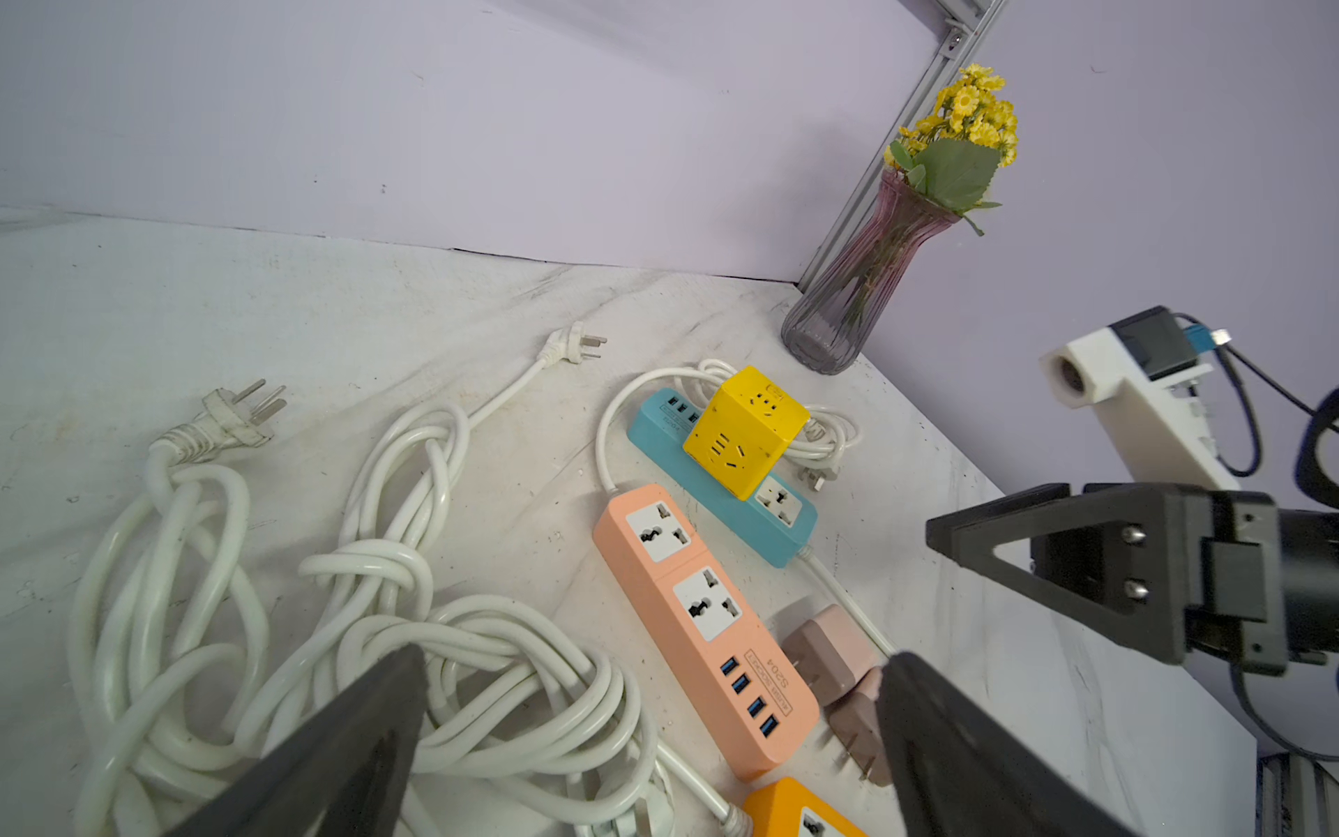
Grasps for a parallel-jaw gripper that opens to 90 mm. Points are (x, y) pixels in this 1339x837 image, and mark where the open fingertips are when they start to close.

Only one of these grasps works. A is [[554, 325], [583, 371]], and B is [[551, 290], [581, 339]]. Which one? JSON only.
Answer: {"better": "A", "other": "misses"}

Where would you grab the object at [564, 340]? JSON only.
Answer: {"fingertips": [[550, 326], [583, 370]]}

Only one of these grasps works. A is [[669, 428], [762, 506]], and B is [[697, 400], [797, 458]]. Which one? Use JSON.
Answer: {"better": "B", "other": "misses"}

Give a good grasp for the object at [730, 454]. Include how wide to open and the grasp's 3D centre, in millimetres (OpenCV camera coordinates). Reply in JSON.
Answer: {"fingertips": [[695, 399], [797, 464]], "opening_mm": 89, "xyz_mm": [65, 13, 354]}

